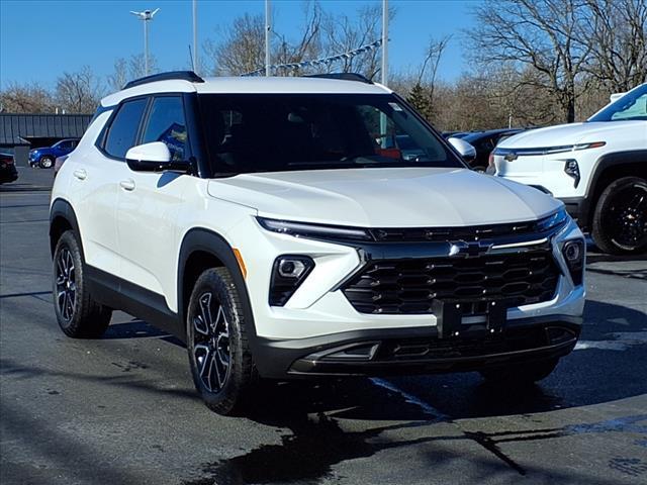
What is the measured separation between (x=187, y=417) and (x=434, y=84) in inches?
2337

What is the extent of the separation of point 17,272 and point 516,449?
7.61 m

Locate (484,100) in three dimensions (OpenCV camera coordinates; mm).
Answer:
(7568, -6666, 46312)

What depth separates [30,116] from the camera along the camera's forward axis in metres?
65.0

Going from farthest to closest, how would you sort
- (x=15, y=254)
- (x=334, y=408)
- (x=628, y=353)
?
(x=15, y=254) → (x=628, y=353) → (x=334, y=408)

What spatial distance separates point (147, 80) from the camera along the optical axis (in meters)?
6.85

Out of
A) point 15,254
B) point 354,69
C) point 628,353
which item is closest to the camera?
point 628,353

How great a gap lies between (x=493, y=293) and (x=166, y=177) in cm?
208

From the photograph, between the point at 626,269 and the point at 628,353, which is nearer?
the point at 628,353

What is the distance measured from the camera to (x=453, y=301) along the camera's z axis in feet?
15.0

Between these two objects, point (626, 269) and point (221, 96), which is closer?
point (221, 96)

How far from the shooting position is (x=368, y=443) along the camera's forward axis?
4.82 metres

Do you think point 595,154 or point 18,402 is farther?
point 595,154

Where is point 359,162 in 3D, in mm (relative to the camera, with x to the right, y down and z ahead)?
(216, -484, 5941)

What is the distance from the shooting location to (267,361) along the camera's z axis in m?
4.67

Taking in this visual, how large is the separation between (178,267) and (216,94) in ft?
3.82

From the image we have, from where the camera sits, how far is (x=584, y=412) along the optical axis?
17.4 feet

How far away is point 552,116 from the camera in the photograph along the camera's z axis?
4019 centimetres

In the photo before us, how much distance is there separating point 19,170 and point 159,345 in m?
42.1

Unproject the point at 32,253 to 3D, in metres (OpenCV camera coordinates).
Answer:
(-3.75, 0.14, 12.74)

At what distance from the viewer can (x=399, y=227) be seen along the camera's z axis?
4539 mm

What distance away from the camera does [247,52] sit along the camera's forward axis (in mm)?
49281

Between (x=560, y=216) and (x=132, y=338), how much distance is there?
3.65m
